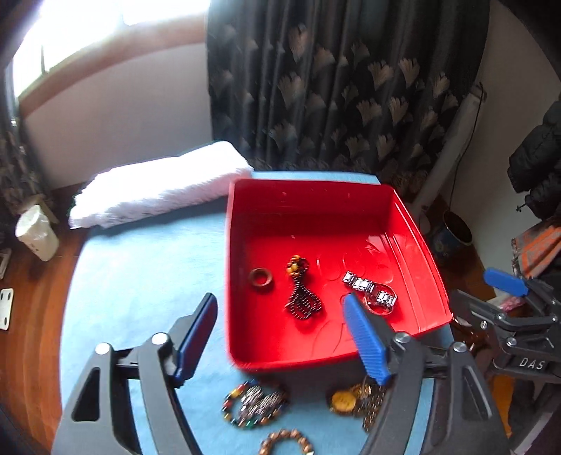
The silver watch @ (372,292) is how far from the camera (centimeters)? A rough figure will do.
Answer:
25 centimeters.
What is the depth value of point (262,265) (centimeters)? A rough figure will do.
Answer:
28 centimeters.
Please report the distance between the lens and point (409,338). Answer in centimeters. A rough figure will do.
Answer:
7 centimeters.
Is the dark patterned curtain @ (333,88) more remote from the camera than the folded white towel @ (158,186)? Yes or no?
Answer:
Yes.
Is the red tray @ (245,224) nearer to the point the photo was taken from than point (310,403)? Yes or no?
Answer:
No.
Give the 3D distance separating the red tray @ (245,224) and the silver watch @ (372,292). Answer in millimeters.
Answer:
200 millimeters.
